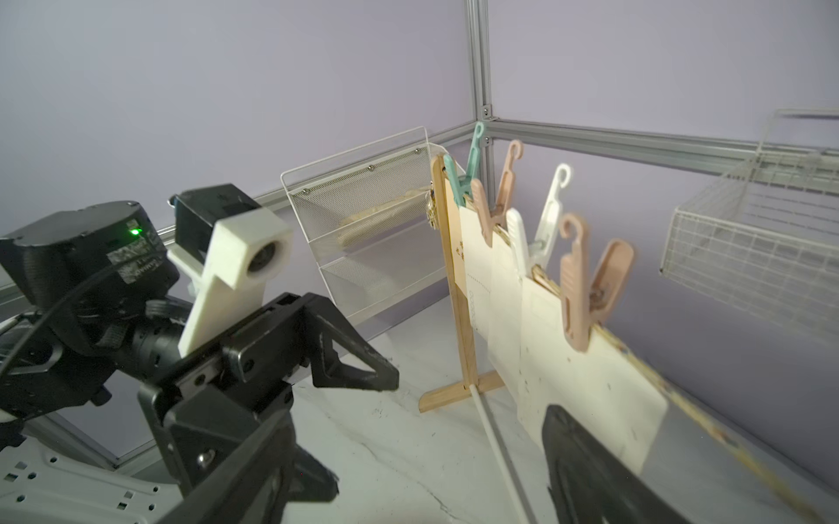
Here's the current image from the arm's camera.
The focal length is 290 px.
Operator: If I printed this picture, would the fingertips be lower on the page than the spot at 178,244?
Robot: Yes
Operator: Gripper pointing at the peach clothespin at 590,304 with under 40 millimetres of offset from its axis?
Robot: No
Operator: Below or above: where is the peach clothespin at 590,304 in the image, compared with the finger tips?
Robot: Above
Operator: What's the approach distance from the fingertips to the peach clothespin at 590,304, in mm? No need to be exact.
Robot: 63
